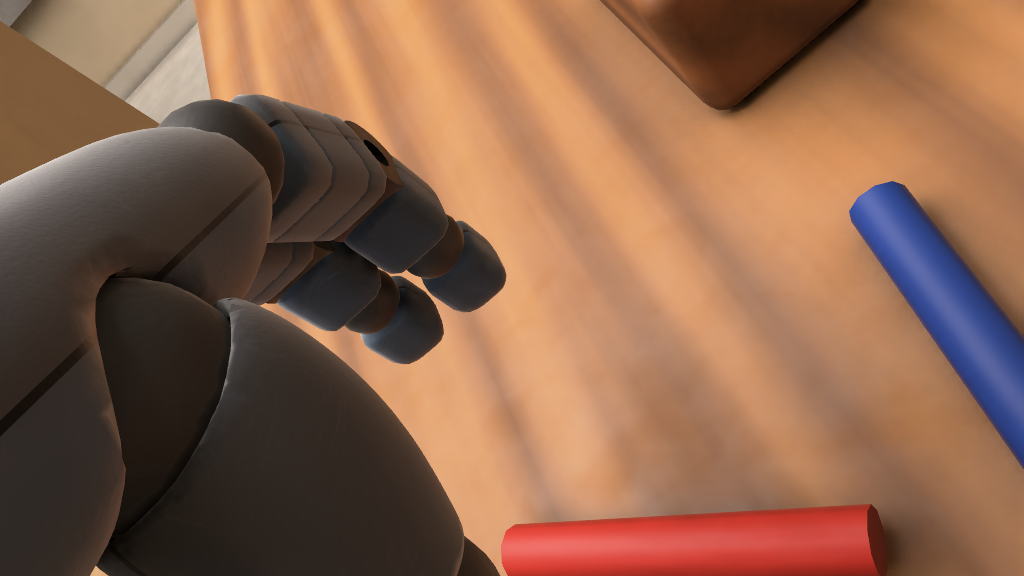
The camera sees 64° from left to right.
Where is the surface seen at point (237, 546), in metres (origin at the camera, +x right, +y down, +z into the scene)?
(-0.023, 0.022, 0.069)

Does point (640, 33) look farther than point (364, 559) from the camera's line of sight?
Yes

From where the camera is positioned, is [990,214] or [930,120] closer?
[990,214]

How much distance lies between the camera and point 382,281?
0.174 metres

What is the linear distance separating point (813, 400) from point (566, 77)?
0.577 ft

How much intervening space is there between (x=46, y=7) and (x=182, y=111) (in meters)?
3.223

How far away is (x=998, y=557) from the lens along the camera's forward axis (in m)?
0.177

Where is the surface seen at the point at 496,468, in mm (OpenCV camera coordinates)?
(-5, 59, 268)

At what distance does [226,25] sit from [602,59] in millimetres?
372

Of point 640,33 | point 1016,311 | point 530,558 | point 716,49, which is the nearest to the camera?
point 1016,311

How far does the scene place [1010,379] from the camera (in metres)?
0.176

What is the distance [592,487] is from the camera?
0.244 m

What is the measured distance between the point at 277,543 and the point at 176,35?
10.751ft

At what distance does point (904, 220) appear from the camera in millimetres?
206

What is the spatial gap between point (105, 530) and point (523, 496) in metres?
0.204

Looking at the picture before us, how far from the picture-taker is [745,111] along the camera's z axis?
0.272m

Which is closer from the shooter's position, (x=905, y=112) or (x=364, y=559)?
(x=364, y=559)

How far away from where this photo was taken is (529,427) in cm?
26.8

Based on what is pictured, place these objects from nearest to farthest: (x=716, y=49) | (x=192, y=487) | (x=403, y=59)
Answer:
(x=192, y=487) < (x=716, y=49) < (x=403, y=59)

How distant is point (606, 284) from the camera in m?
0.275

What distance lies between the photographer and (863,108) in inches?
9.66

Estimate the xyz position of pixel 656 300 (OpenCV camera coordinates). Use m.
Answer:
(0.046, 0.004, 0.260)
